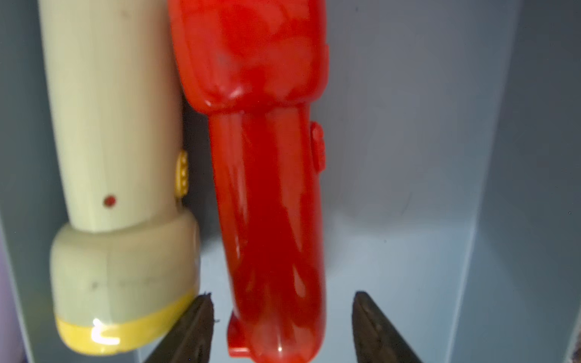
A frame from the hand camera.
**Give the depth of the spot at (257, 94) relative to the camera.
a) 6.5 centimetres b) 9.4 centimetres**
a) 6.5 centimetres

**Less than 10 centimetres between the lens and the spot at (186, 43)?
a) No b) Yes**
b) Yes

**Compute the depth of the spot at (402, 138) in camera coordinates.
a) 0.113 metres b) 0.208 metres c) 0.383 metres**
a) 0.113 metres

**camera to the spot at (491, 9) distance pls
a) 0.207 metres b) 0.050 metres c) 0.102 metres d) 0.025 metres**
c) 0.102 metres

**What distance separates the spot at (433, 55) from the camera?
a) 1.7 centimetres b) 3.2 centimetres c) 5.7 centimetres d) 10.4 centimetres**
d) 10.4 centimetres

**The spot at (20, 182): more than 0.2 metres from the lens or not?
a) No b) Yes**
a) No

